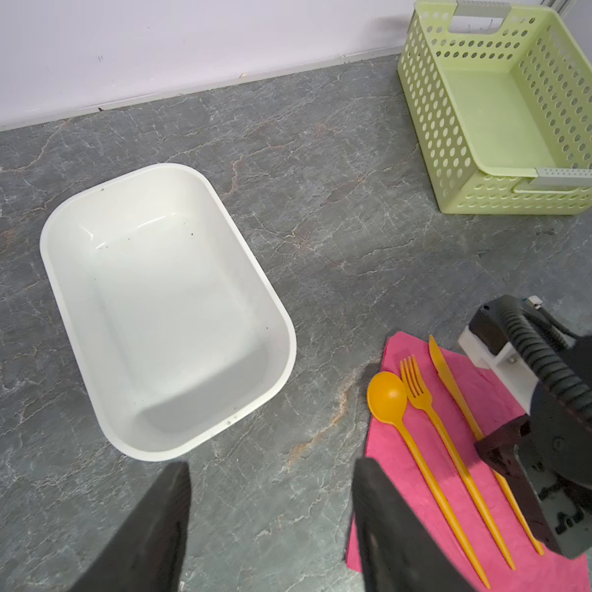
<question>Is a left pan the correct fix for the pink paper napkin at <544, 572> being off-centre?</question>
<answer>no</answer>
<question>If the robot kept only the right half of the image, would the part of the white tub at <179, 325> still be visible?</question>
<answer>no</answer>
